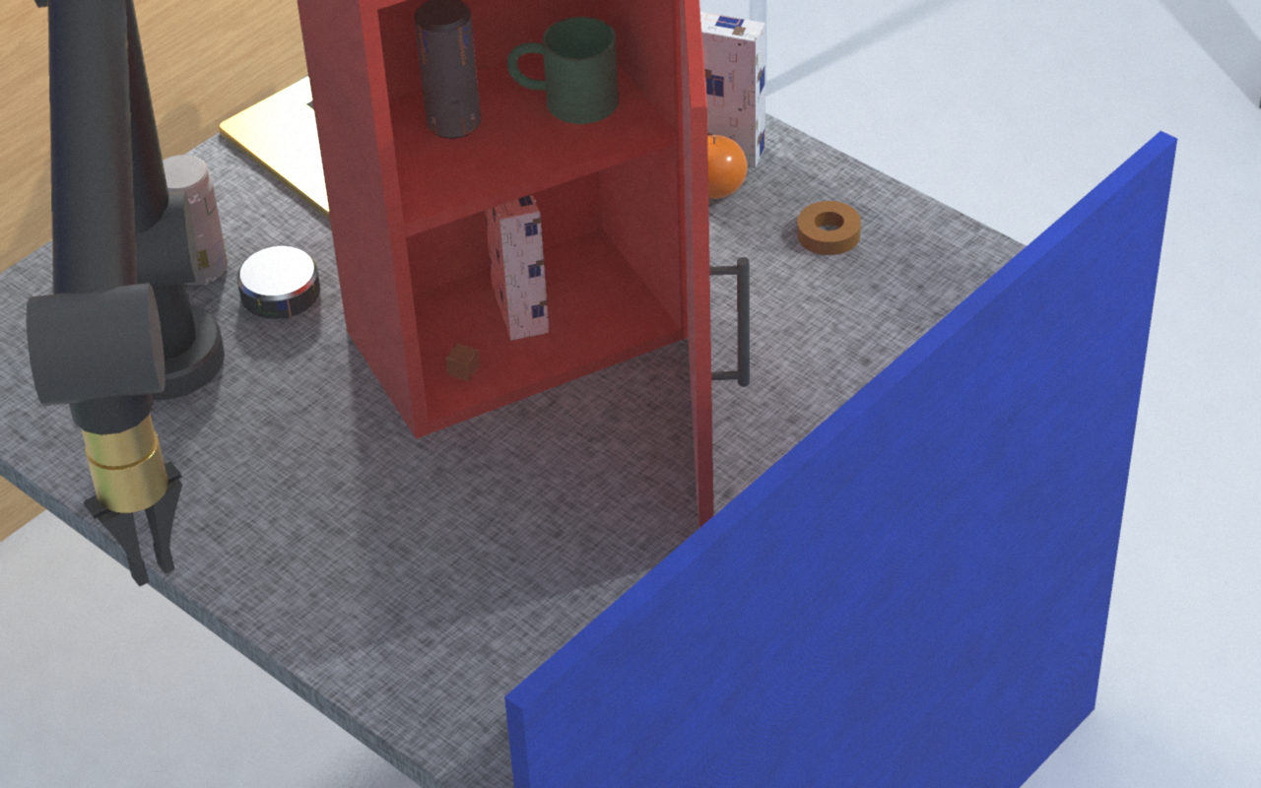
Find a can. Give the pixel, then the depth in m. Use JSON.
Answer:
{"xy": [279, 283], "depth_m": 2.702}

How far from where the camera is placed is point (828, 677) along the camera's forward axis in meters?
2.49

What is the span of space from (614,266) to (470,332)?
0.583 ft

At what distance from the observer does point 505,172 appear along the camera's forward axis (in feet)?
8.01

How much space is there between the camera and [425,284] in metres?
2.71

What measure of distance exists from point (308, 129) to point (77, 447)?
0.53 meters

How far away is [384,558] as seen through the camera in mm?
2464

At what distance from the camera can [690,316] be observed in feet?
8.15

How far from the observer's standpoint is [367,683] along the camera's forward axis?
7.727ft

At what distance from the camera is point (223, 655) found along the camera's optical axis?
3267 mm

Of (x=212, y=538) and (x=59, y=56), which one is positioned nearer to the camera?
(x=59, y=56)

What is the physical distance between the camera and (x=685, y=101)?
2.29 metres

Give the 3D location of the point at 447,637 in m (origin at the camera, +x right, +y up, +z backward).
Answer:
(-0.170, -0.226, -2.391)

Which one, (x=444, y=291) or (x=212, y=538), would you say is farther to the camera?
(x=444, y=291)

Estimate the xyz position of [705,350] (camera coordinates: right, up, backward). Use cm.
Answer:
(6.6, 3.9, -227.4)

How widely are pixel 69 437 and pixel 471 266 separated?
0.45 m

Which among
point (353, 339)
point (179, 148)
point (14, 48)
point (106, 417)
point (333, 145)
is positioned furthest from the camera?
point (179, 148)

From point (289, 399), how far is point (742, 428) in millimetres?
463
